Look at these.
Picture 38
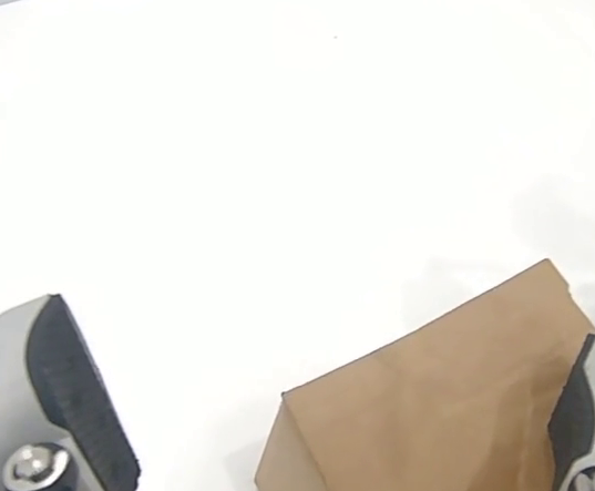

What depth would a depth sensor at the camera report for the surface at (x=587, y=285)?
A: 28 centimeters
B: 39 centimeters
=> A
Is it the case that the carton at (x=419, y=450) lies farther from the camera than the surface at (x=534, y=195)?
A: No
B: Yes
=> A
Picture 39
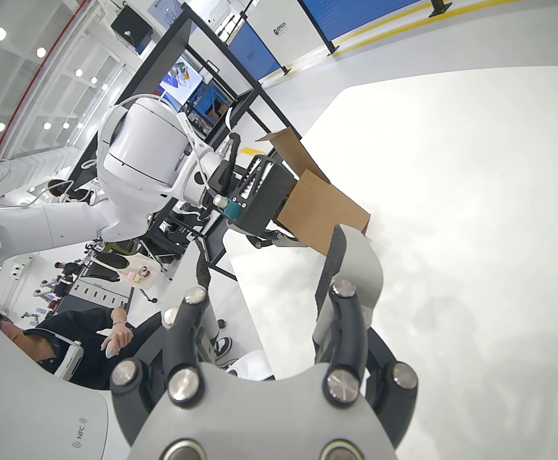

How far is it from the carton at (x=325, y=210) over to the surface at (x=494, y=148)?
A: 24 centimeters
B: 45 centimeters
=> A
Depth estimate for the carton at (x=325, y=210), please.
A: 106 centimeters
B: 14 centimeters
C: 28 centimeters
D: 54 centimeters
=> C
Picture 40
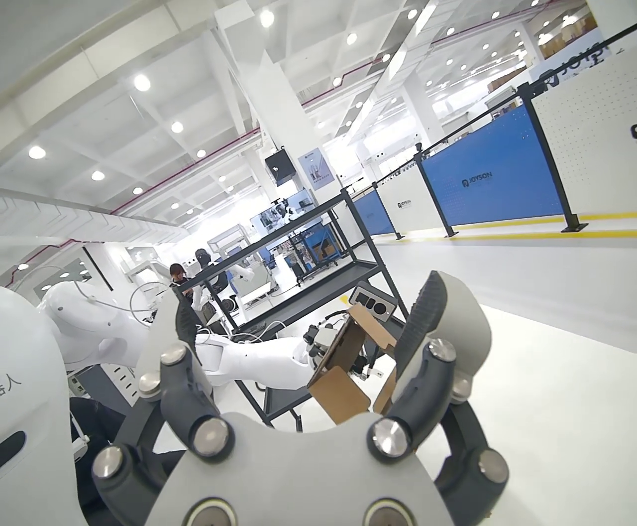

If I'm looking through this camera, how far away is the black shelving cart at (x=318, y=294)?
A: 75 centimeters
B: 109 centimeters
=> B
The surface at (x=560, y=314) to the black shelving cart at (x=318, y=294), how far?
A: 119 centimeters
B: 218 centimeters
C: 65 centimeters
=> A
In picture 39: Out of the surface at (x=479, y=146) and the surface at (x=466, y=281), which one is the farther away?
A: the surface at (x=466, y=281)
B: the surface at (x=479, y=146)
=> B
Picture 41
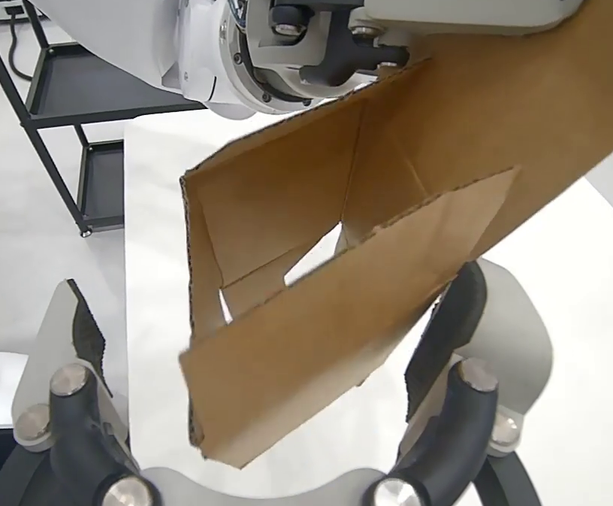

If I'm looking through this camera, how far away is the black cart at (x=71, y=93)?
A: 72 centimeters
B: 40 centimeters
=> A
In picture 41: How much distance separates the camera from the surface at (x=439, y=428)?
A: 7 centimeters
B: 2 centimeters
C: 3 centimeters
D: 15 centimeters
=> A
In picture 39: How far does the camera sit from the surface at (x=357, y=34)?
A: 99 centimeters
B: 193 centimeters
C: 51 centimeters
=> B
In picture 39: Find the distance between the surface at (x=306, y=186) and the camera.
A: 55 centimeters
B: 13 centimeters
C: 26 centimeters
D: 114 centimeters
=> C
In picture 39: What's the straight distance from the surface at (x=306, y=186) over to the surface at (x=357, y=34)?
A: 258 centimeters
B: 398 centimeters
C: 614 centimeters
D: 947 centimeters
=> A
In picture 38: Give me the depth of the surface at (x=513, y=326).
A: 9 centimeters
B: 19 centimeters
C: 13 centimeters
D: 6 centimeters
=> C
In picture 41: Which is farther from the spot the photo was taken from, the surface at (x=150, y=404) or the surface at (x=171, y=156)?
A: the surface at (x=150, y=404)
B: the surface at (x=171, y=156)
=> B
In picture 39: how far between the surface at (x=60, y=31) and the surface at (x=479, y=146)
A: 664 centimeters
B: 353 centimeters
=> A
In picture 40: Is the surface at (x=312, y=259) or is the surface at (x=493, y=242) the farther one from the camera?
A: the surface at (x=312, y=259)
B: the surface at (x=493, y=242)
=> A
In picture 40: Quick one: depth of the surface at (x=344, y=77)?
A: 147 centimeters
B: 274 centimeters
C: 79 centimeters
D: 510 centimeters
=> D
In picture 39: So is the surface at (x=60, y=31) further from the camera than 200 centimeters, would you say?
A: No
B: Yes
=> B
